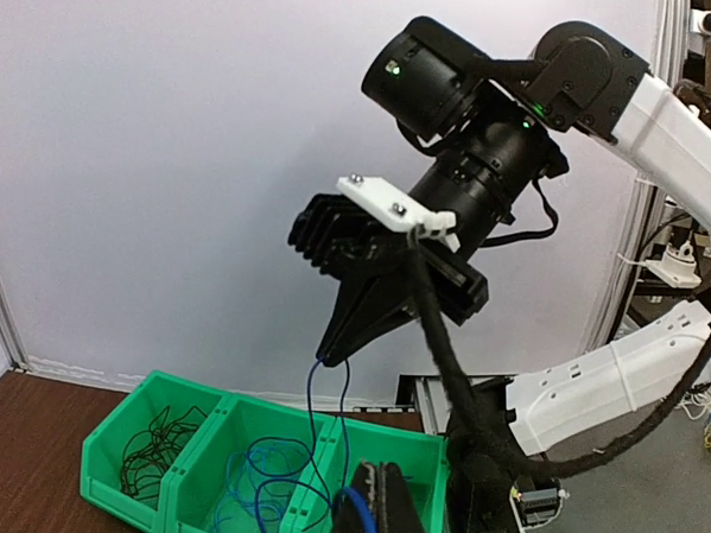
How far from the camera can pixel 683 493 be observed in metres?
0.328

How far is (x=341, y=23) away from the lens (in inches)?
15.19

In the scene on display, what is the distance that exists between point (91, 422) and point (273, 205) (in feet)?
1.292

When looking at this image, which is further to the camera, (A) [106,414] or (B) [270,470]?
(A) [106,414]

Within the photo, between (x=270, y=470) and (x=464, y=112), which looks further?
(x=270, y=470)

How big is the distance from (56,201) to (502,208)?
22.24 inches

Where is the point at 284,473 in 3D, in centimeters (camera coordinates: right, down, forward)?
(-8.3, 23.5, 41.1)

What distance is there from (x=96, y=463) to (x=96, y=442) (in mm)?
24

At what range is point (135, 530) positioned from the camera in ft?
1.032

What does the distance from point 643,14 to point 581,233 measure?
12.82 inches

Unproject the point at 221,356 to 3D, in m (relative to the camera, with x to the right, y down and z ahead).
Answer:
(-0.197, 0.131, 0.554)

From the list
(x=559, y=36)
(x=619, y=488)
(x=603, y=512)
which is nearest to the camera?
(x=559, y=36)

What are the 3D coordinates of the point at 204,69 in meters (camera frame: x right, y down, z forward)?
(-0.175, -0.226, 0.401)

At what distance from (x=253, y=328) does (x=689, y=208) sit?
50.9 centimetres

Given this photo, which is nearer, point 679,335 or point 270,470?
point 679,335

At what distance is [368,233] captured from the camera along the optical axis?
0.489ft

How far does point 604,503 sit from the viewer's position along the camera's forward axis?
345mm

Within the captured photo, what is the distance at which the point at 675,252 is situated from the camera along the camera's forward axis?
85.8 cm

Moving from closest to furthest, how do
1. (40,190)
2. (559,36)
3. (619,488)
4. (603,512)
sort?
(559,36) → (603,512) → (619,488) → (40,190)

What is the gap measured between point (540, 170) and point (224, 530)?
43.2 cm

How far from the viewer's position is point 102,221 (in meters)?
0.470

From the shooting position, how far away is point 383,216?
0.502ft

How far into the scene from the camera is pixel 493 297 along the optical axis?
1.716 ft
